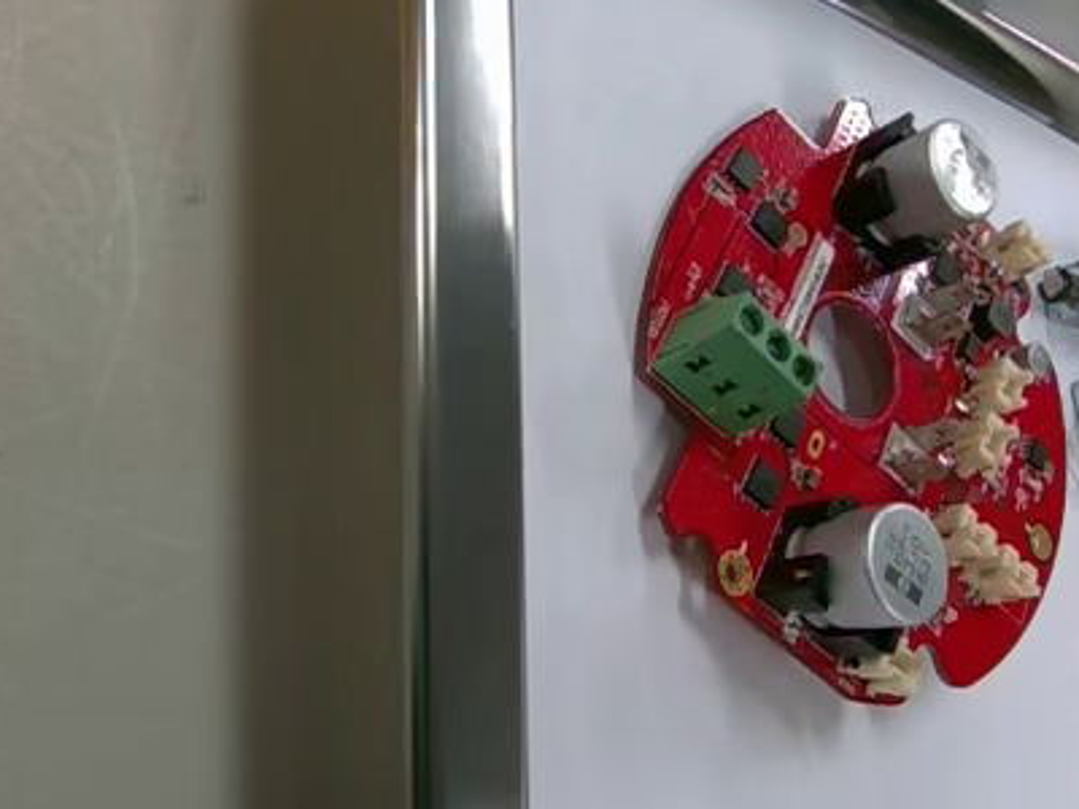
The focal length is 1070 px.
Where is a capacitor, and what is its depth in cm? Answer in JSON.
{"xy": [942, 179], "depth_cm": 16.3}
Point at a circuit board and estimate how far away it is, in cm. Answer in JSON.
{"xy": [721, 219], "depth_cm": 15.9}
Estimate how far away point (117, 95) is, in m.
0.104
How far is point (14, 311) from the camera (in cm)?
9.7
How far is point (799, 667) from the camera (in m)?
0.164
